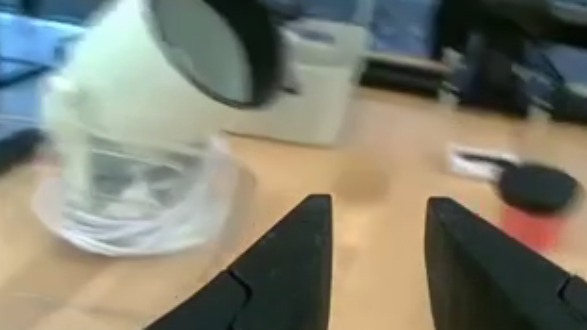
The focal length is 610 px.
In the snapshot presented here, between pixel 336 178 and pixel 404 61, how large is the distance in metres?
0.356

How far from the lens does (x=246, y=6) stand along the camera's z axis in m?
0.411

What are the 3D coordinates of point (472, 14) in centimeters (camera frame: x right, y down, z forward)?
(21.2, -17.8, 70.2)

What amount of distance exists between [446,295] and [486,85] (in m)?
0.676

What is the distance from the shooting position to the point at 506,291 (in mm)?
70

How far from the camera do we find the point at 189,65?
16.65 inches

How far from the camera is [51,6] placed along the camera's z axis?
3.749m

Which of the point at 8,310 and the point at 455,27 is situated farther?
the point at 455,27

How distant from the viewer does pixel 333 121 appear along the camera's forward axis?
0.585 metres

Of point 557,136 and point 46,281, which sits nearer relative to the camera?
point 46,281

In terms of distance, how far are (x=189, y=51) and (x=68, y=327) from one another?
0.190 metres

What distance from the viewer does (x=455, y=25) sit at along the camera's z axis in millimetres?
1128

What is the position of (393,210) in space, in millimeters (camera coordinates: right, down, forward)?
(81, 36, 493)

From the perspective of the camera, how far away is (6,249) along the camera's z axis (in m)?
0.408

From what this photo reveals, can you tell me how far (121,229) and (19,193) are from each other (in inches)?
4.65

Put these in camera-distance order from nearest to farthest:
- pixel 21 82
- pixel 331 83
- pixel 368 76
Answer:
pixel 331 83 → pixel 368 76 → pixel 21 82

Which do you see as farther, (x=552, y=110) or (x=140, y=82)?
(x=552, y=110)

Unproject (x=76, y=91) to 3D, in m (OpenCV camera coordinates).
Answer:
(-0.132, -0.045, 0.374)

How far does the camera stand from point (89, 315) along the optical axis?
359 mm

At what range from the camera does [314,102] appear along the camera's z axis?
575 millimetres

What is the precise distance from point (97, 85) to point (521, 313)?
0.341 m

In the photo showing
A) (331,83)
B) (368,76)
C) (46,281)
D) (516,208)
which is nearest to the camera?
(516,208)

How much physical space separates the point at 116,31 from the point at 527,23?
49.4 cm
